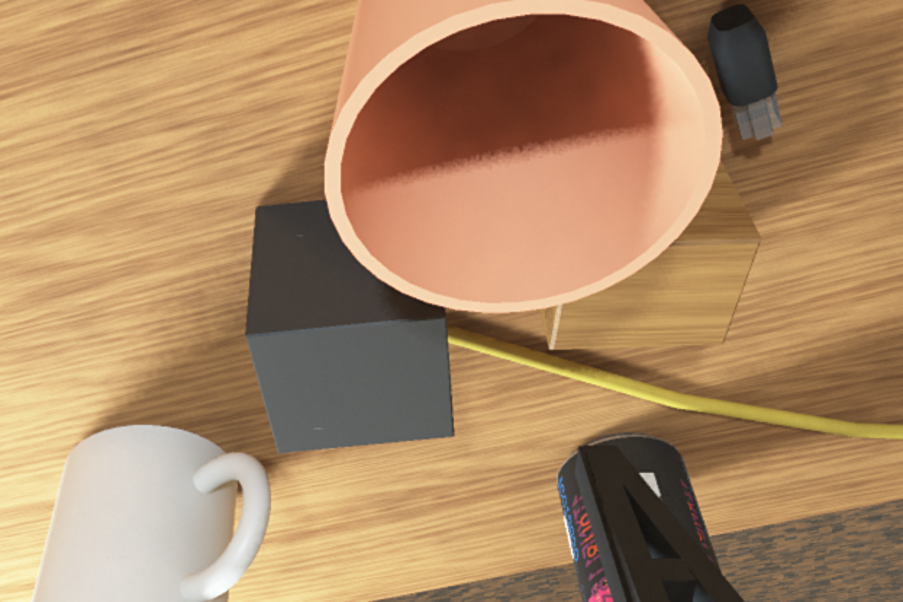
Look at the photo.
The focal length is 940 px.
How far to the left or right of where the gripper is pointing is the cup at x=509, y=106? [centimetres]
5cm right.
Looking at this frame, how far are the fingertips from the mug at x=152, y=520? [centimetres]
25cm.
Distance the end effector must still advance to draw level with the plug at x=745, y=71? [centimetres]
16cm.
